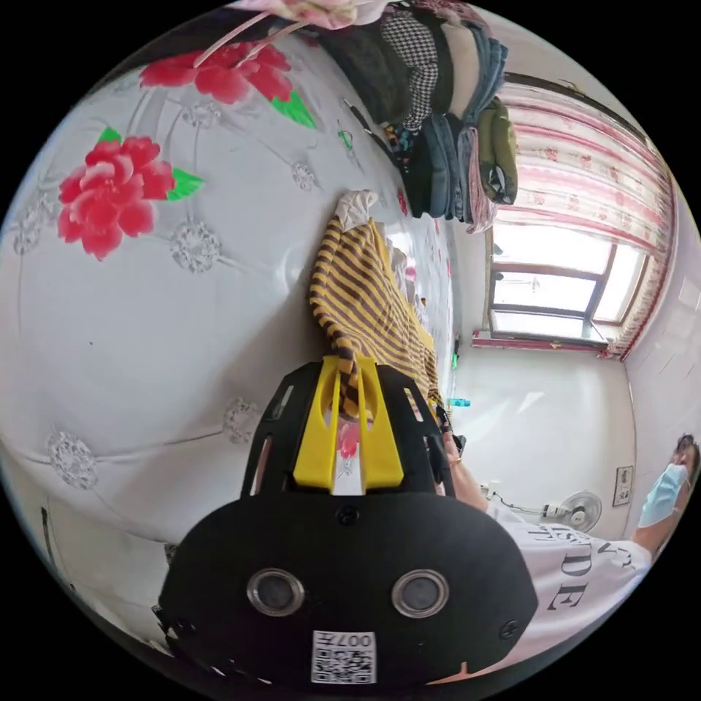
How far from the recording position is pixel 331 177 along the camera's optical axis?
243mm

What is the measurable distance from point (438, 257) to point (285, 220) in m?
1.36

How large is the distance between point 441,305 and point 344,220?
4.252ft

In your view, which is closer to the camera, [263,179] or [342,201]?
[263,179]

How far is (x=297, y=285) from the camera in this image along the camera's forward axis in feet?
0.72

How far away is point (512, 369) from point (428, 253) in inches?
108.45

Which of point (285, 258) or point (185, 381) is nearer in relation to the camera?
point (185, 381)

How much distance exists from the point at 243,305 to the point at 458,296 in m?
2.89

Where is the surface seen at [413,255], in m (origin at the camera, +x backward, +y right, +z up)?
(-0.678, 0.217, 0.365)

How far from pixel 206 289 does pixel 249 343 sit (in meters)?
0.06

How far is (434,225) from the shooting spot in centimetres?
114.0

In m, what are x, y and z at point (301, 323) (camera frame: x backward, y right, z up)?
(-0.229, -0.061, 0.037)

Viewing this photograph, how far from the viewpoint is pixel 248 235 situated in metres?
0.16

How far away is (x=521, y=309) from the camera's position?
97.39 inches

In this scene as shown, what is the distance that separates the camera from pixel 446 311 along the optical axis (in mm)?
1657

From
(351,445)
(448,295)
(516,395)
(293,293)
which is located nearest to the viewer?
(293,293)

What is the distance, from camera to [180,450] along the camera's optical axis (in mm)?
111

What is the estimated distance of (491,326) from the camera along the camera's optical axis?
2620 mm

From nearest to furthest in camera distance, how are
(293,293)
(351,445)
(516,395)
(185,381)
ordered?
(185,381) < (293,293) < (351,445) < (516,395)

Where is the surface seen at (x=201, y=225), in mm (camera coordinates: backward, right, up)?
(-116, -122, 103)

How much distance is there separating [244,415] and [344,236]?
0.805 feet

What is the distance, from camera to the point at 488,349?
9.651 feet

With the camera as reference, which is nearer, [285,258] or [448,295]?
[285,258]
